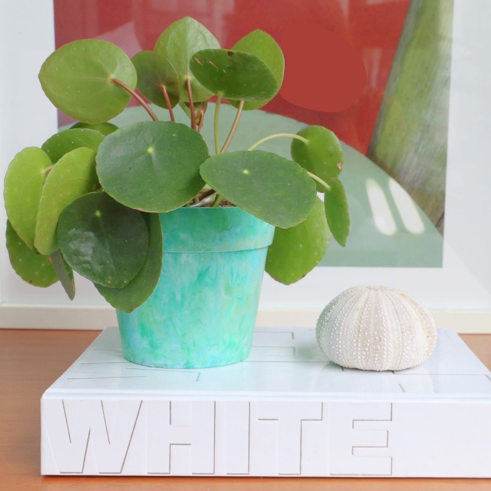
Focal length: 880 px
Question: What's the physical length of the sea urchin shell in m? Tell me briefly.
Answer: Around 0.084 metres long.

Question: What's the distance to the green marbled plant pot @ column 200, row 291 from the camera position in m? Answer in a sentence.
Answer: The depth is 0.626 metres.

Question: Let me know the depth of the leaf with white center spot @ column 262, row 185. Measure in m. Tell me briefly.
Answer: Approximately 0.555 metres.

